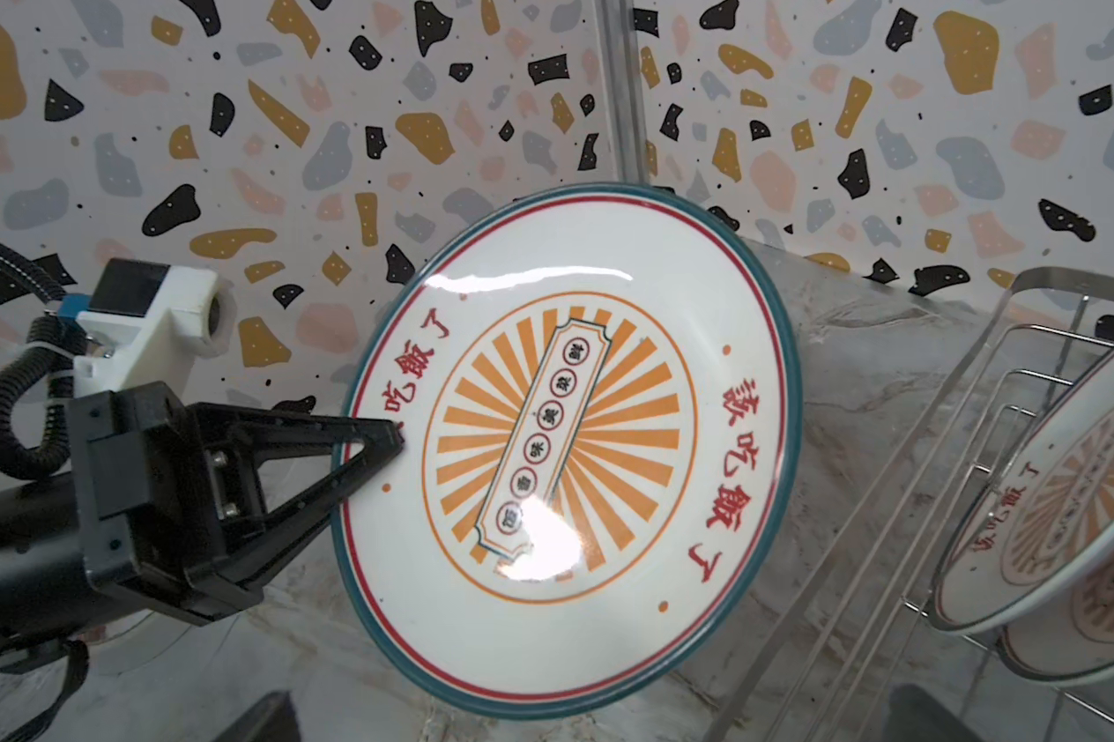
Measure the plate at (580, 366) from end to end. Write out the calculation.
Real span ~ 19.6 cm
Edges: (544, 717), (596, 185)
Span in the image = sqrt((596 - 544)**2 + (717 - 185)**2) = 535 px
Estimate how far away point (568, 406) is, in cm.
24.5
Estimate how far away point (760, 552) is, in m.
0.180
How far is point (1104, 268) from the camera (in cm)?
44.8
